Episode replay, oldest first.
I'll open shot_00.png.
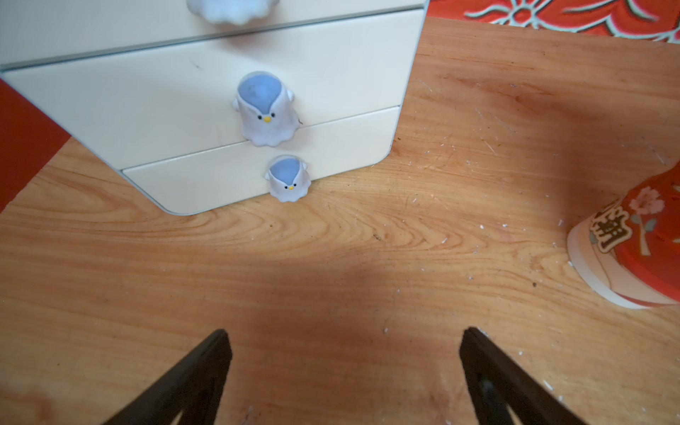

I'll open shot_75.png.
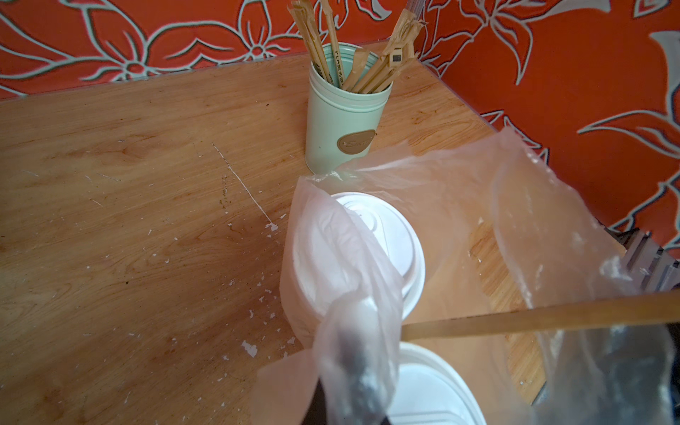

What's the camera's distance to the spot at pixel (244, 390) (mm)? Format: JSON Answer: {"value_mm": 243}
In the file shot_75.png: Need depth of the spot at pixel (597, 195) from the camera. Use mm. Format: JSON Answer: {"value_mm": 499}
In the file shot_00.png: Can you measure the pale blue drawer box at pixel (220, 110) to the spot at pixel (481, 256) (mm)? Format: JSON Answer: {"value_mm": 186}
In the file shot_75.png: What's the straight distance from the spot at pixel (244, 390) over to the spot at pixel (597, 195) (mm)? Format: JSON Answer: {"value_mm": 710}
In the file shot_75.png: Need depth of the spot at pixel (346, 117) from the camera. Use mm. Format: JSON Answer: {"value_mm": 291}
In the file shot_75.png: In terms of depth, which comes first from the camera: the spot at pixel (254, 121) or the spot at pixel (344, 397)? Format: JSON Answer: {"value": "spot at pixel (344, 397)"}
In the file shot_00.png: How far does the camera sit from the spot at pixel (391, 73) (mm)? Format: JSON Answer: {"value_mm": 135}
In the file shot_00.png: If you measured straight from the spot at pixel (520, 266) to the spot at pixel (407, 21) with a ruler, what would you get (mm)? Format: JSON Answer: {"value_mm": 164}
